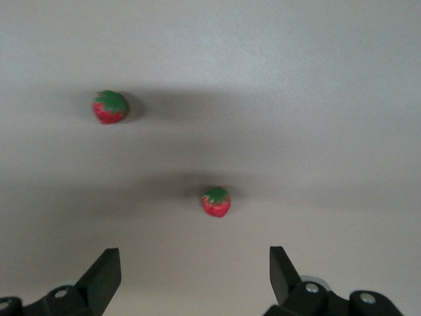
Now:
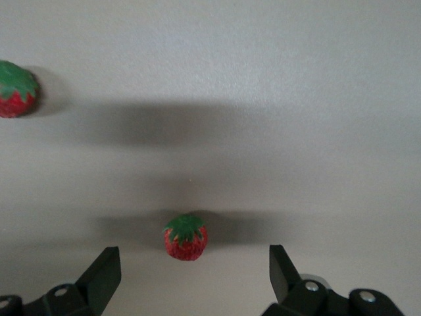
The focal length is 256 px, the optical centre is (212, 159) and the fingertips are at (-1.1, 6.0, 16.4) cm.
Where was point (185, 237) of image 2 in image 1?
[217, 202]
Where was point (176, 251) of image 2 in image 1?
[211, 210]
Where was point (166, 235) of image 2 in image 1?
[205, 200]
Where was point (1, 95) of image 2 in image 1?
[111, 113]
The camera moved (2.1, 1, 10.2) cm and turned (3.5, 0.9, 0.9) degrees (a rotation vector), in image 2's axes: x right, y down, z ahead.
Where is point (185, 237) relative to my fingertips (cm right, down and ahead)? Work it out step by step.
Same point in image 1: (217, 202)
Lens distortion: small
Corrected for the turn = (217, 202) rotated by (-3.5, -0.9, -0.9) degrees = (214, 218)
Disparity in x = 214 - 185 = 29 px
Pixels from centre = 214 - 212 = 2 px
Depth = (focal length * move right - pixels from centre * move ahead) / disparity = (256 * 2.1 - 2 * 10.2) / 29 = (537.6 - 20.4) / 29 = 517.2 / 29 = 17.8 cm
Right of the camera = (x - centre x) * depth / focal length = (185 - 212) * 17.8 / 256 = -1.9 cm
Down from the camera = (y - centre y) * depth / focal length = (237 - 159) * 17.8 / 256 = 5.4 cm
From the fingertips = (right, down, depth) - fingertips = (-1.9, 5.4, 17.8) - (-1.1, 6.0, 16.4) = (-0.8, -0.6, 1.4) cm
If I closed now, would that point be between the fingertips? no
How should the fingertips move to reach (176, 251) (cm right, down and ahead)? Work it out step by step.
Same point in image 1: (211, 210)
Lens distortion: small
Corrected for the turn = (211, 210) rotated by (-3.5, -0.9, -0.9) degrees = (208, 227)
Disparity in x = 208 - 176 = 32 px
Pixels from centre = 208 - 212 = -4 px
Depth = (focal length * move right - pixels from centre * move ahead) / disparity = (256 * 2.1 - (-4) * 10.2) / 32 = (537.6 - (-40.8)) / 32 = 578.4 / 32 = 18.1 cm
Right of the camera = (x - centre x) * depth / focal length = (176 - 212) * 18.1 / 256 = -2.5 cm
Down from the camera = (y - centre y) * depth / focal length = (251 - 159) * 18.1 / 256 = 6.5 cm
From the fingertips = (right, down, depth) - fingertips = (-2.5, 6.5, 18.1) - (-1.1, 6.0, 16.4) = (-1.4, 0.5, 1.7) cm
If I closed now, would that point be between the fingertips? no
